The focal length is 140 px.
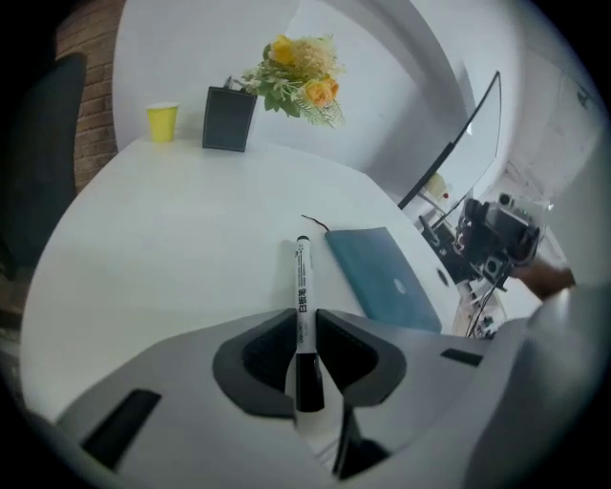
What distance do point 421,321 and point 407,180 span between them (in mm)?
1359

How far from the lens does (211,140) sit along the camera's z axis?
0.722 ft

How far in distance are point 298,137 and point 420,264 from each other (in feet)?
2.15

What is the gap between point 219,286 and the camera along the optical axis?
0.11 metres

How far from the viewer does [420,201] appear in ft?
4.96

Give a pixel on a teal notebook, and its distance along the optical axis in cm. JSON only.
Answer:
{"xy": [383, 278], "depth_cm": 17.6}

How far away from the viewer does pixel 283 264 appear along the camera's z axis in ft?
0.47

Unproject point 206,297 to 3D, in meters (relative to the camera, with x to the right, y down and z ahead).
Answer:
(-0.079, 0.044, 0.097)

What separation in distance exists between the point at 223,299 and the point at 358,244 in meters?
0.18

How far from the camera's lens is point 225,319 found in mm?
93

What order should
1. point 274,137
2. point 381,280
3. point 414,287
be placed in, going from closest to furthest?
point 381,280, point 414,287, point 274,137

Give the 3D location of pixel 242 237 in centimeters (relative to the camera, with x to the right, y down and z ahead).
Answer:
(-6.7, -0.5, 14.5)

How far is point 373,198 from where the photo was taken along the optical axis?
41.8cm

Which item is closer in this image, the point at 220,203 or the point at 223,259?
the point at 223,259

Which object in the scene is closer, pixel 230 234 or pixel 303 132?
pixel 230 234

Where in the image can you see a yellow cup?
[162, 120]

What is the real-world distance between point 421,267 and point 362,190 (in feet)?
0.91

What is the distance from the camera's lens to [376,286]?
0.16 m

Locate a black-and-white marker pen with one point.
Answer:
[301,278]

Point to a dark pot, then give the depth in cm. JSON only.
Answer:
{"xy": [229, 116], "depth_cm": 19.8}

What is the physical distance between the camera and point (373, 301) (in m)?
0.15
